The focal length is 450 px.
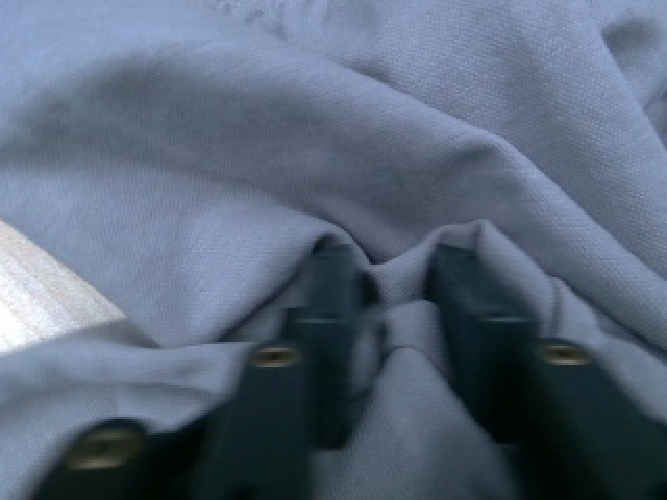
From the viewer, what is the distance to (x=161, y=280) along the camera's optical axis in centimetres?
9.9

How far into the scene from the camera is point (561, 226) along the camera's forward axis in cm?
9.3

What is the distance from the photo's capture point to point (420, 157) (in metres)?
0.10

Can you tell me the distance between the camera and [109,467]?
5.5cm

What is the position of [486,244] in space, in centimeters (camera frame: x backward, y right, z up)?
(-10.1, 3.5, 0.1)

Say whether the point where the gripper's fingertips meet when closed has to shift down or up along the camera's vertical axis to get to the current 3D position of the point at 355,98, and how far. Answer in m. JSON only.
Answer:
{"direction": "up", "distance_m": 0.037}

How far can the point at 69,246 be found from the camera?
9.9 centimetres

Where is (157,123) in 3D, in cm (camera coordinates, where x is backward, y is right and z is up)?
(-9.7, -3.7, 2.6)

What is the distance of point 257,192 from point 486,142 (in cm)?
5.2

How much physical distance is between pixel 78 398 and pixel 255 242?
0.153 ft

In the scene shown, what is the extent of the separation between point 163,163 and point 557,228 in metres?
0.09

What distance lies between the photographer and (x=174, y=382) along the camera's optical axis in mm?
93

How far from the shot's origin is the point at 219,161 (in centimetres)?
10.3

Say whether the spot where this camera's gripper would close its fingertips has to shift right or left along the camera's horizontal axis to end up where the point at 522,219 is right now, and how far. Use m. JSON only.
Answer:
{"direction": "right", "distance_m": 0.027}

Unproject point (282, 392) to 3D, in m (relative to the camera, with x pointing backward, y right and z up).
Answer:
(-0.063, -0.007, -0.020)

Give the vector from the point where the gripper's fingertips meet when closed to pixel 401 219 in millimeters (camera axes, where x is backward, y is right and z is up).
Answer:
(3, 2, 14)

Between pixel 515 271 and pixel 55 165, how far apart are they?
10.2cm

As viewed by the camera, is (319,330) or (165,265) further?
(165,265)

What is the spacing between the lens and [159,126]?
0.317ft

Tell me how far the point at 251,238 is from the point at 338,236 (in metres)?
0.02

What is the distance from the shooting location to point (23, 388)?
94 mm

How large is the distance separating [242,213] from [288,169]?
0.01 metres

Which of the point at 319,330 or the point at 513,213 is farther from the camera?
the point at 513,213

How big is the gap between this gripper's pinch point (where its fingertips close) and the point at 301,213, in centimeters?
2.7
